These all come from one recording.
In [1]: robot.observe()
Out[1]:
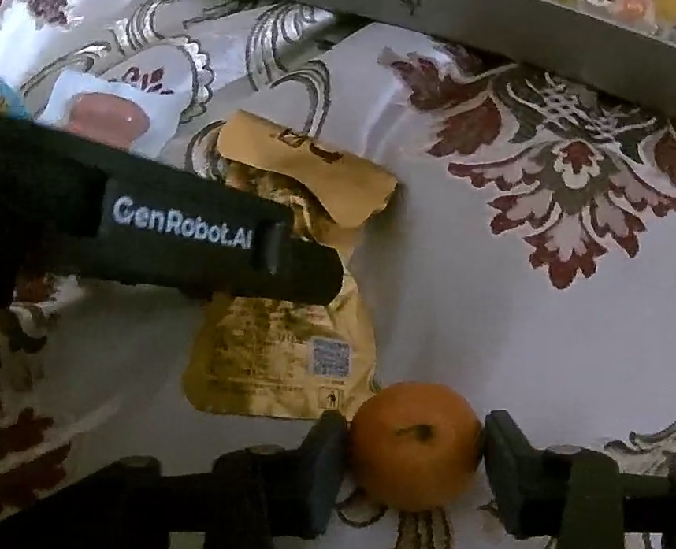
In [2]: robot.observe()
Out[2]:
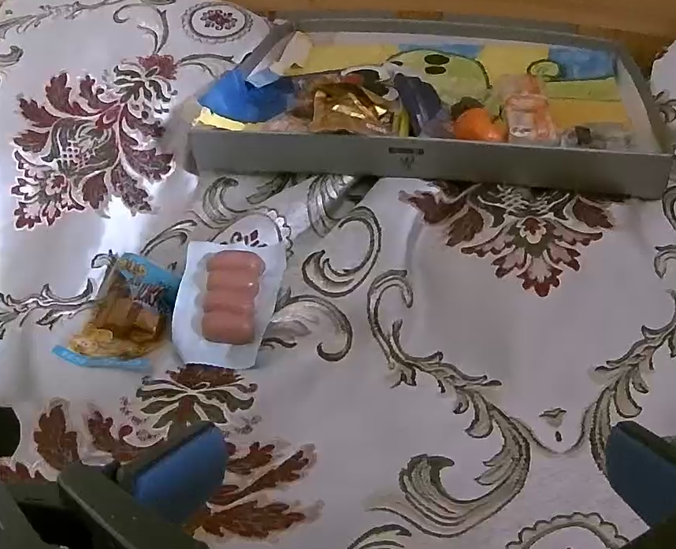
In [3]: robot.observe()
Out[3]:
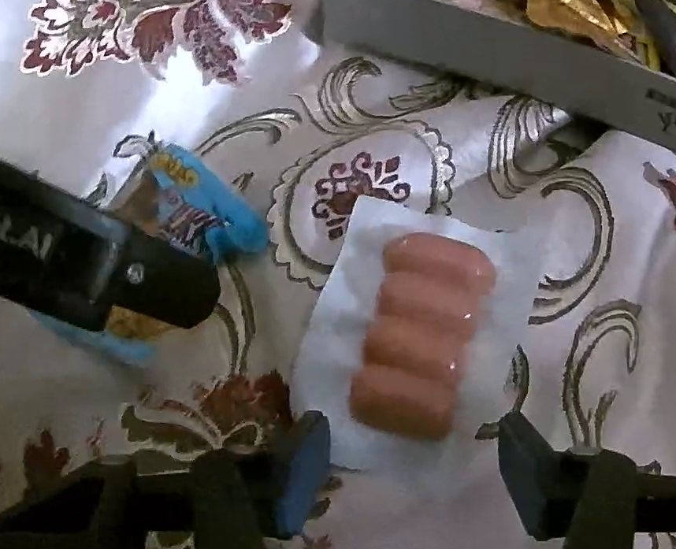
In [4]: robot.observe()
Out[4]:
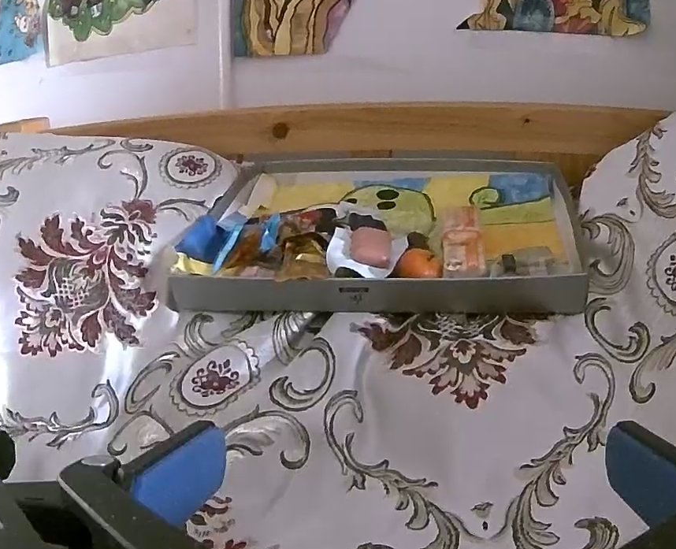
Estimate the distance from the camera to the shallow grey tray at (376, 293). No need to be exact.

46 centimeters

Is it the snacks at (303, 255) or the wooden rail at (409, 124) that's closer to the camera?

the snacks

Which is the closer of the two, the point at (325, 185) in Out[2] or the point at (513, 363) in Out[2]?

the point at (513, 363) in Out[2]

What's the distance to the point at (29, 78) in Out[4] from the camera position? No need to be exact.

80 centimeters

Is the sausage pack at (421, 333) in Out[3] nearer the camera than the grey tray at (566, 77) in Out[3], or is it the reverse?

the sausage pack

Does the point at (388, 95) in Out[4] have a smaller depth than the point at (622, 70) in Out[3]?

nope

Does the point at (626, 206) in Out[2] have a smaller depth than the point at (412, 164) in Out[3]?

nope

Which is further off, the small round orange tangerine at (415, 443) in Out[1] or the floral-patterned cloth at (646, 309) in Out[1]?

the floral-patterned cloth

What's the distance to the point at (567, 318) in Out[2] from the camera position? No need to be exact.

32 centimeters

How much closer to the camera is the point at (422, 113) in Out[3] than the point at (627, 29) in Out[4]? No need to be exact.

37 centimeters

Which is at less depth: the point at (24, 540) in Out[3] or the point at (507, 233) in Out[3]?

the point at (24, 540) in Out[3]

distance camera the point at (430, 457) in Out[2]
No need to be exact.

26 centimeters

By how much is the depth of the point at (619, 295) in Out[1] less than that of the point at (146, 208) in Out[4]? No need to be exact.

39 centimeters

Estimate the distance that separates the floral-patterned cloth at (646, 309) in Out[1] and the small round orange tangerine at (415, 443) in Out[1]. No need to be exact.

10 centimeters

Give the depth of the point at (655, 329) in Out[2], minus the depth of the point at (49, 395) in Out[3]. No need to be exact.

14 centimeters

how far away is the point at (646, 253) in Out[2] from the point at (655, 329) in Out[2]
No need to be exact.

5 centimeters

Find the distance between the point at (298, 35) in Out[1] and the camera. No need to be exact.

25 centimeters

